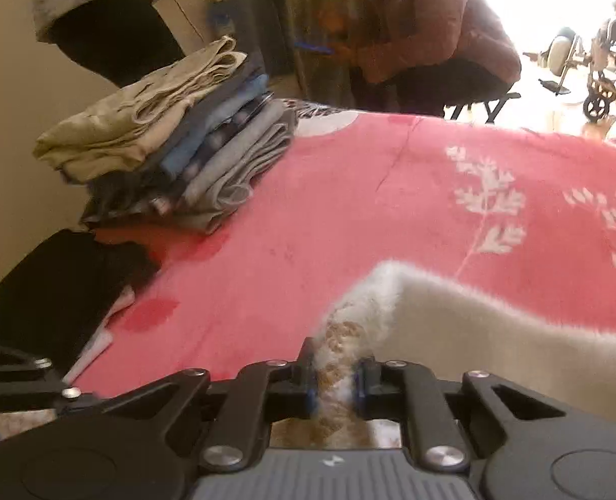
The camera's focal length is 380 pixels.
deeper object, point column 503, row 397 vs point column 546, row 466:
point column 503, row 397
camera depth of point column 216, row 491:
4.9cm
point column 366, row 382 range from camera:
9.0cm
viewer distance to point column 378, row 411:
8.5cm
